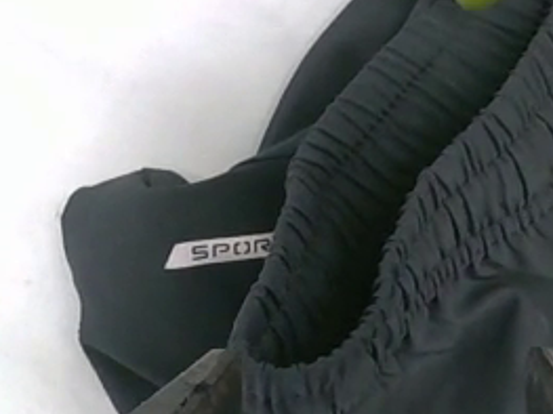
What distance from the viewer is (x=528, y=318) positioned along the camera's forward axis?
22.3 centimetres

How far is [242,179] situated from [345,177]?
0.048 metres

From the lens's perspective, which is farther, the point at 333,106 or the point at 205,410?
the point at 333,106

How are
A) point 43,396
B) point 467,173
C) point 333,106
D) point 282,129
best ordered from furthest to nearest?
point 43,396 > point 282,129 > point 333,106 > point 467,173

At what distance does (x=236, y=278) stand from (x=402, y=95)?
0.073 meters

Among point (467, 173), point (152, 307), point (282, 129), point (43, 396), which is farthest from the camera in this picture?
point (43, 396)

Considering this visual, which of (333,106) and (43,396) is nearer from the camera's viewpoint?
(333,106)

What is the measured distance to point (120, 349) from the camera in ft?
0.829

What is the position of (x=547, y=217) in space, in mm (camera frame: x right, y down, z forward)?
(72, 3, 212)

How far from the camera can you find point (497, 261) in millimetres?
216

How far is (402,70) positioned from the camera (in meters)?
0.226

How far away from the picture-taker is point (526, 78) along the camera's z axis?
7.90 inches

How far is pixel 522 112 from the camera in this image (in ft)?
0.654

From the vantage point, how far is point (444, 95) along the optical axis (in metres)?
0.217

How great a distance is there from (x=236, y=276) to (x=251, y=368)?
0.271 feet

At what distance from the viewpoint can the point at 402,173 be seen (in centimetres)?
20.7

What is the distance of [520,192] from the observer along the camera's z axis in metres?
0.205

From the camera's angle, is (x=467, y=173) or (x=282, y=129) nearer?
(x=467, y=173)

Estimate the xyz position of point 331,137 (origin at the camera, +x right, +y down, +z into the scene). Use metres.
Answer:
(0.015, -0.018, 0.215)

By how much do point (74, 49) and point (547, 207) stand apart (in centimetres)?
17.3

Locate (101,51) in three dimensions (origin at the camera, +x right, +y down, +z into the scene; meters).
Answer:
(-0.058, -0.053, 0.297)

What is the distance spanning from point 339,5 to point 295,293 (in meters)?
0.134

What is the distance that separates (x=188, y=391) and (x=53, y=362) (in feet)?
0.619
